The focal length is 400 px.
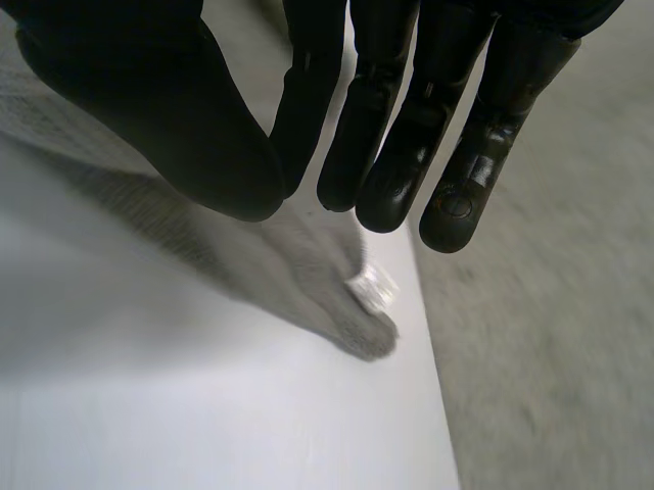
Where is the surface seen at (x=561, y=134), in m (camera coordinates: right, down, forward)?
(0.337, -0.152, 0.565)

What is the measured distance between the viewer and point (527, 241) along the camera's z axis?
56.2cm

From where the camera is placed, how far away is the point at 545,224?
55.4 centimetres

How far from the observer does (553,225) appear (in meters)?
0.549

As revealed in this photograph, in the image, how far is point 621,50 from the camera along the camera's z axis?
54.6 cm

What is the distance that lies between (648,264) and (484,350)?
225 mm

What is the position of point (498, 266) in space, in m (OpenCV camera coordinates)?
(0.250, 0.036, 0.575)

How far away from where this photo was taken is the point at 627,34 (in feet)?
1.789

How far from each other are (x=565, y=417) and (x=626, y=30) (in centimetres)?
52.5

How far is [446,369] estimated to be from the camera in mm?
585

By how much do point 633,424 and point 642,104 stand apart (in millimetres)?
401

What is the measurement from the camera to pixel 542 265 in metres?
0.547

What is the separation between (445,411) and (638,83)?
51.7cm

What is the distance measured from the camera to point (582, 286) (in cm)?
51.8
